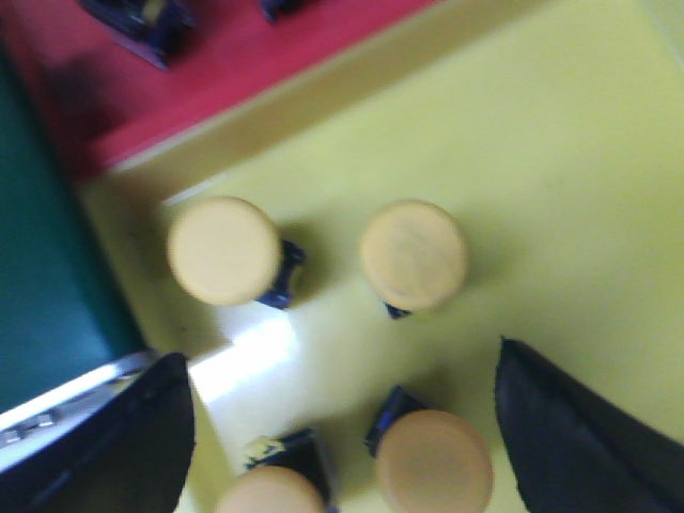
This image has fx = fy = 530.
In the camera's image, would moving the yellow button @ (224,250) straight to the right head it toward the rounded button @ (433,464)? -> Yes.
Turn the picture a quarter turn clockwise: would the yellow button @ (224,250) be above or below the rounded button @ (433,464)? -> Above.
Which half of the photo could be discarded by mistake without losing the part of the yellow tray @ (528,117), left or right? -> Left.
